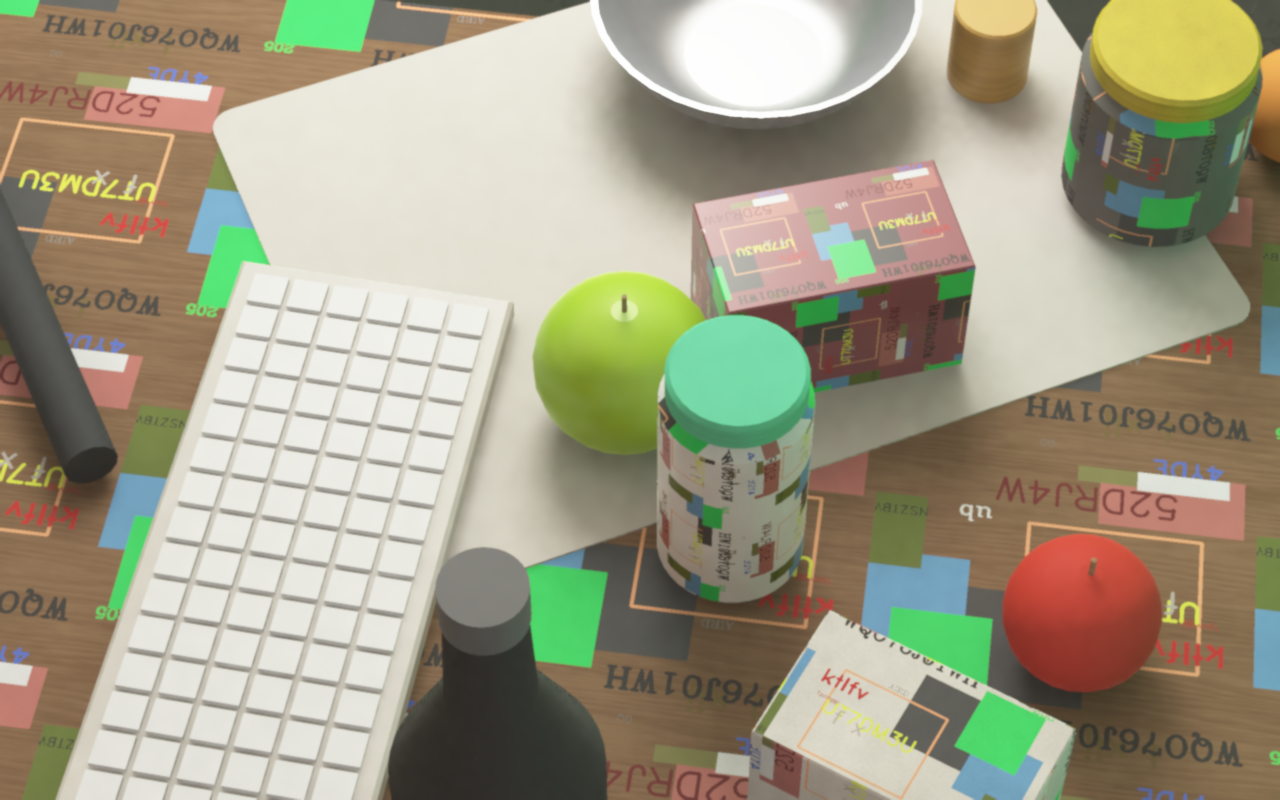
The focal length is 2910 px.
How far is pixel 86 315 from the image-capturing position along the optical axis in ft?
4.47

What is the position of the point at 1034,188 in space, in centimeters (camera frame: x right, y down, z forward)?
(19.1, -10.2, 140.7)

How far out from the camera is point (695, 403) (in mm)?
1170

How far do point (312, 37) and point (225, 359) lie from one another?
0.709ft

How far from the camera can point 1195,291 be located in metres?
1.37

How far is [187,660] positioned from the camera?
1235 millimetres

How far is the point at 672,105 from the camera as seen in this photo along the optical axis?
139.1 cm

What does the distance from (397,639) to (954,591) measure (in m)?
0.24

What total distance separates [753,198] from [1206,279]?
22.9cm

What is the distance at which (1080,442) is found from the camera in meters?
1.32

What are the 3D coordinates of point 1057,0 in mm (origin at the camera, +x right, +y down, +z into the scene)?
(381, -364, 2655)

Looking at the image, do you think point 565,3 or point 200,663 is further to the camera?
point 565,3

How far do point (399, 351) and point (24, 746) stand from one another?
24.6cm

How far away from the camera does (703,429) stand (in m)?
1.17

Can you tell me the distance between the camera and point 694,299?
1.35 metres

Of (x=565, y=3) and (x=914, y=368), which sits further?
(x=565, y=3)

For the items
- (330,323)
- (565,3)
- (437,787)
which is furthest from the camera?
(565,3)
